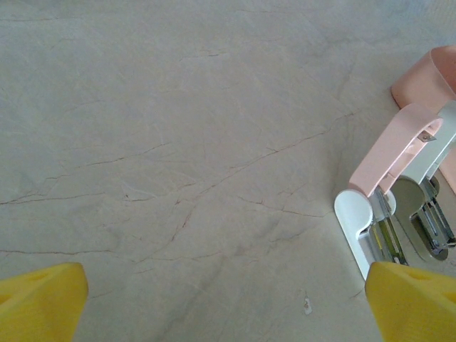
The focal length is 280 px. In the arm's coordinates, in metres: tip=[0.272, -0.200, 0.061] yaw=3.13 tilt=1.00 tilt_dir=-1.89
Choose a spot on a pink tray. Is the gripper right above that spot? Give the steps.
Pink tray: pixel (428, 85)
Spot straight below the gripper: (185, 288)
Error right in the image ≈ 0.197 m
Error up in the image ≈ 0.163 m
Image right, in the arm's axes = (cos(yaw), sin(yaw)) = (cos(3.13), sin(3.13)) = (-1.000, 0.012)
Image up, in the arm's axes = (-sin(yaw), cos(yaw)) = (-0.012, -1.000)
Move = error right × image right + error up × image up = 0.197 × (-1.000, 0.012) + 0.163 × (-0.012, -1.000) = (-0.199, -0.161) m
Goal = tip + move = (0.272, -0.200) + (-0.199, -0.161) = (0.073, -0.361) m
Length of the move = √((-0.199)² + (-0.161)²) = 0.256 m
Lined up (within 0.02 m)? 0.256 ≥ 0.02, so no
